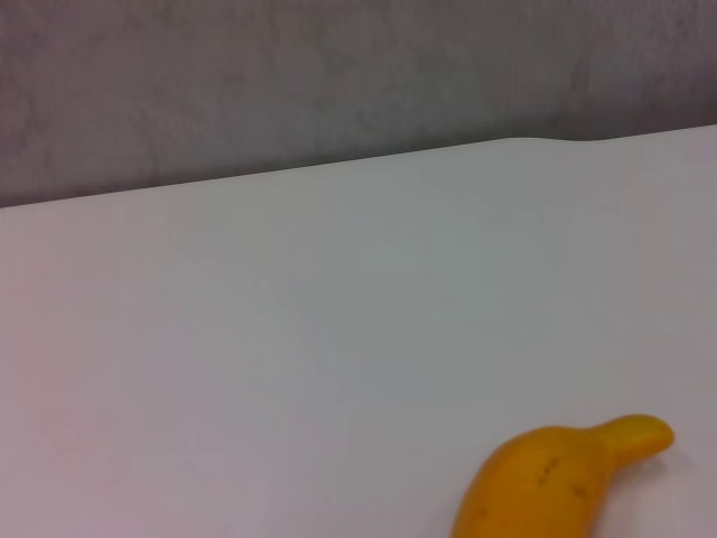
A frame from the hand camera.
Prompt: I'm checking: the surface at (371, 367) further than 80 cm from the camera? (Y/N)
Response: N

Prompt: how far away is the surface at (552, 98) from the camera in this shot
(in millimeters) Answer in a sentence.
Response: The surface at (552, 98) lies at roughly 495 mm from the camera.

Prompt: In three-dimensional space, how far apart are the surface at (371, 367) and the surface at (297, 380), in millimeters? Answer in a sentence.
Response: Going straight from the surface at (371, 367) to the surface at (297, 380) covers 33 mm.

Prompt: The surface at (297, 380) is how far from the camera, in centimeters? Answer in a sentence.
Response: The distance between the lens and the surface at (297, 380) is 30.0 cm.

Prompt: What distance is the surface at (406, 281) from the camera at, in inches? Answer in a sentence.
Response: From the viewpoint of this photo, the surface at (406, 281) is 13.8 in away.

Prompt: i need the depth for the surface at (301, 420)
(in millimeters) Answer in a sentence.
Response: Measured from the camera, the surface at (301, 420) is 282 mm away.

